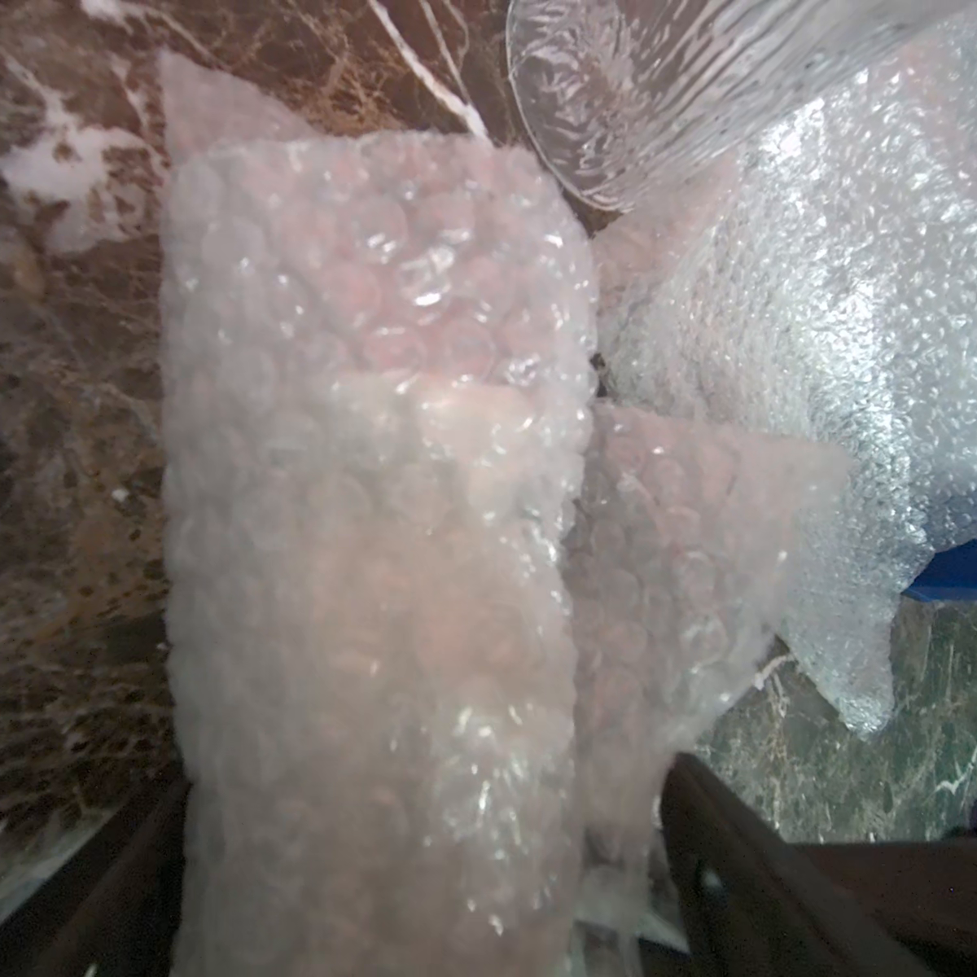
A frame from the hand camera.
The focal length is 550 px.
Input: Someone told to hand over the right one of the bubble wrap roll near column 819, row 300 and the bubble-wrap roll near column 379, row 300, as seen in this photo, gives the bubble wrap roll near column 819, row 300. Was that wrong?
Output: no
Input: To keep a tool well away from the bubble wrap roll near column 819, row 300, on which side of the bubble-wrap roll near column 379, row 300 should it wait, left or right in the image?
Output: left
Input: Should the photographer's focus distance for the bubble wrap roll near column 819, row 300 be set farther or nearer compared with that for the bubble-wrap roll near column 379, row 300?
Output: farther
